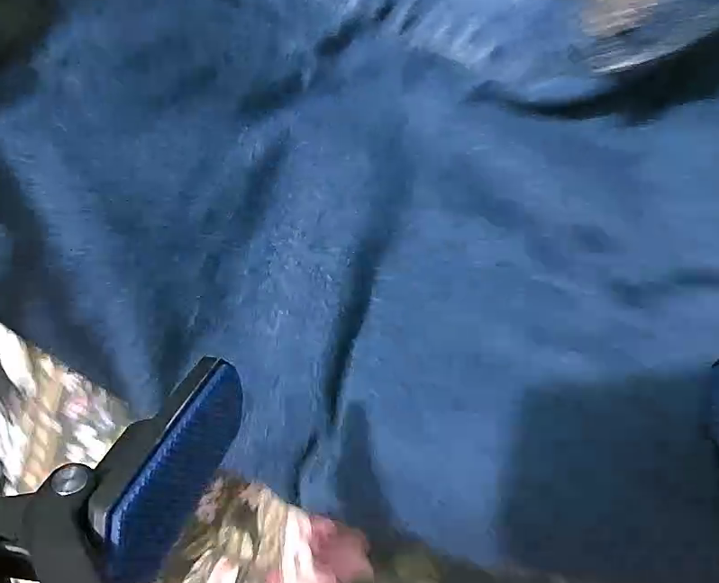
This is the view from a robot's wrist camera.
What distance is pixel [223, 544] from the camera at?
Roughly 22.1 centimeters.
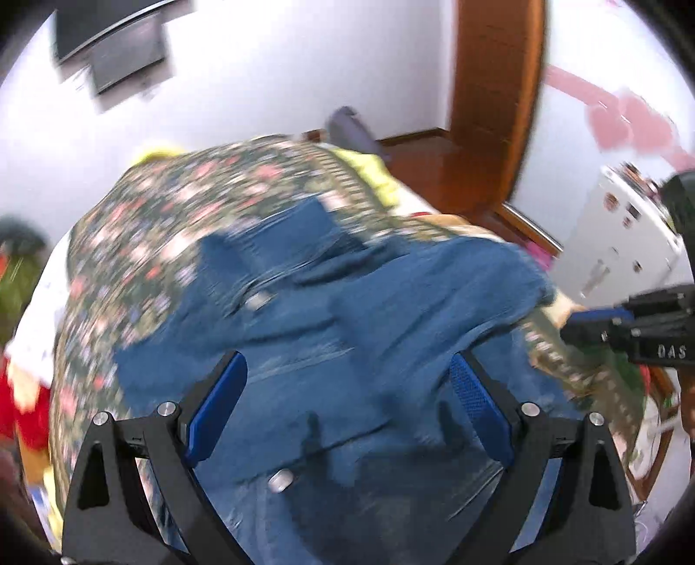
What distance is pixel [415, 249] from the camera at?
Roughly 29.3 centimeters.
